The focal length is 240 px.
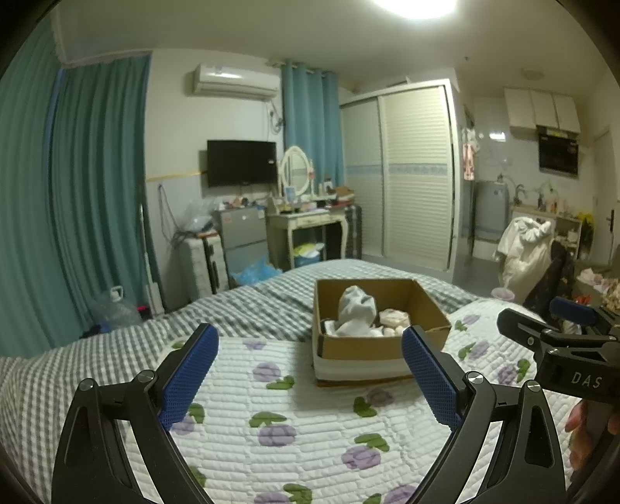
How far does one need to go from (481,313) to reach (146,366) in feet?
2.326

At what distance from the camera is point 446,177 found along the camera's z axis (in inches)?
75.53

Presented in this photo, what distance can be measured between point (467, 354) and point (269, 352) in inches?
14.86

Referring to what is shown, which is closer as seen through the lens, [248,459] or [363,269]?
[248,459]

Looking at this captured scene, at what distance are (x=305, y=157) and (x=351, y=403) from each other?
2.532m

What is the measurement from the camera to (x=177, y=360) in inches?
3.22

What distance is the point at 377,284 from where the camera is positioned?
489mm

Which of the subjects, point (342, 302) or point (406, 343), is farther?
point (342, 302)

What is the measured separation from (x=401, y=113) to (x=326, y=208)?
135.3cm

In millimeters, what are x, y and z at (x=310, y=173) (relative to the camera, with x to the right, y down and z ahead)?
(36, -966, 2552)

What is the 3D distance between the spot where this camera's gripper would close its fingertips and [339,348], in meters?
0.210

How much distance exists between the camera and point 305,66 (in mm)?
2148

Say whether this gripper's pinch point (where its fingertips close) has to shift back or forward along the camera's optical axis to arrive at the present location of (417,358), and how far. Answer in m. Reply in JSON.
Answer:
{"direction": "back", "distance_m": 0.036}

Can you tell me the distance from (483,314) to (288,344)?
443 mm

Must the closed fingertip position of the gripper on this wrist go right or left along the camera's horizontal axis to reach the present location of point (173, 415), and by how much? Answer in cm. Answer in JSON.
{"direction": "left", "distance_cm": 4.9}

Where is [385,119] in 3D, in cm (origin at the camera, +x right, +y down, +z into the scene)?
(86.5, -155.9, 220.8)

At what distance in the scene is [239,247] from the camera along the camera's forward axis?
73.44 inches

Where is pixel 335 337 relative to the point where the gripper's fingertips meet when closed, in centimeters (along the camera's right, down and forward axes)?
(3.8, 6.9, 18.1)

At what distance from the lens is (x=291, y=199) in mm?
2369

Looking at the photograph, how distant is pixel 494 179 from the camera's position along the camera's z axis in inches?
101.14

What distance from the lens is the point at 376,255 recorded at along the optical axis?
2803mm

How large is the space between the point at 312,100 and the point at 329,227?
1.557 meters

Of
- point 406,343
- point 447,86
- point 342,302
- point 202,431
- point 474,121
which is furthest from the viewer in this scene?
point 474,121

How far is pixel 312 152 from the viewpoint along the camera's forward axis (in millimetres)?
2539

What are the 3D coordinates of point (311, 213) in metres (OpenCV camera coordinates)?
(0.042, -0.451, 2.244)

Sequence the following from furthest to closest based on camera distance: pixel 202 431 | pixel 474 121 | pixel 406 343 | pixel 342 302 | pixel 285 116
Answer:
1. pixel 474 121
2. pixel 285 116
3. pixel 342 302
4. pixel 202 431
5. pixel 406 343
